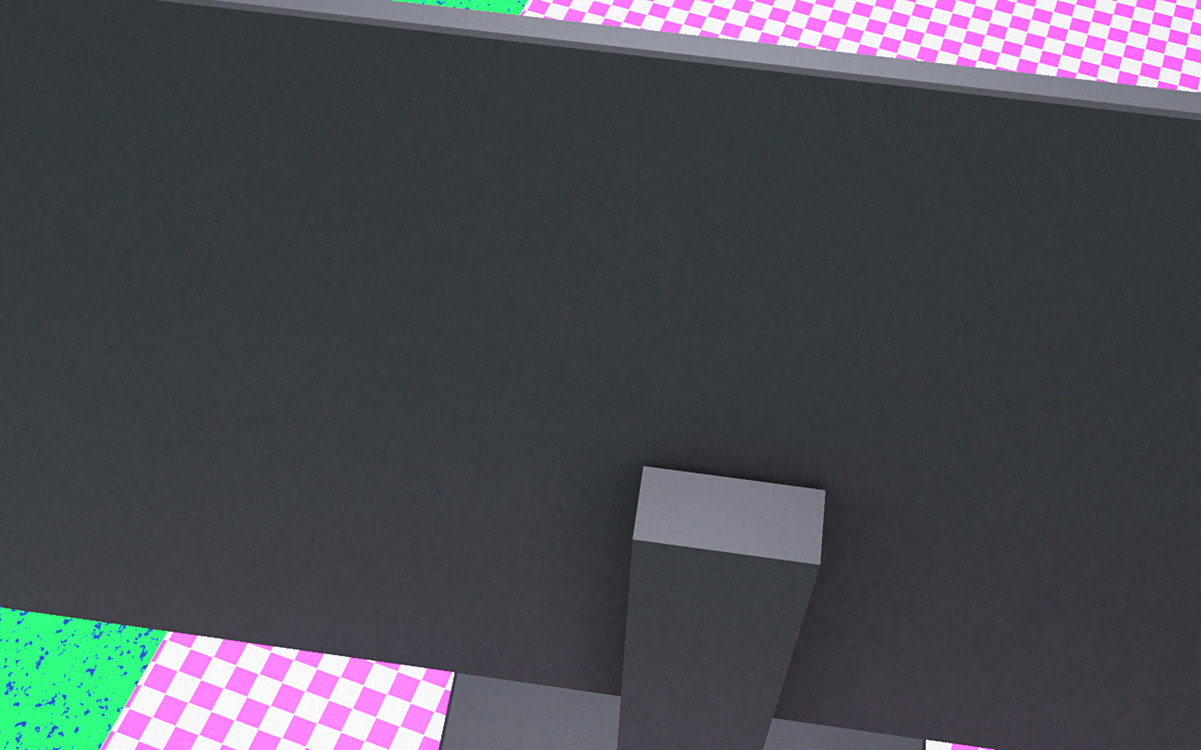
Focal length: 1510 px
**Question:** distance from camera to the point at [302, 613]? (in cm) Round it. Digits only.
**Answer:** 59

**Question:** distance from camera to the point at [798, 682]? (in cm) Round it. Digits only.
**Answer:** 58

**Question:** distance from camera to the point at [931, 69]? (in cm) Round it. Digits only.
**Answer:** 32

**Question:** distance from camera to the point at [571, 103]? (in cm) Round it. Digits only.
**Answer:** 33

**Question:** distance from camera to the point at [463, 0]? (in cm) Round it. Digits only.
**Answer:** 230

**Question:** distance from camera to the point at [863, 121]? (in cm) Round it. Digits only.
**Answer:** 32

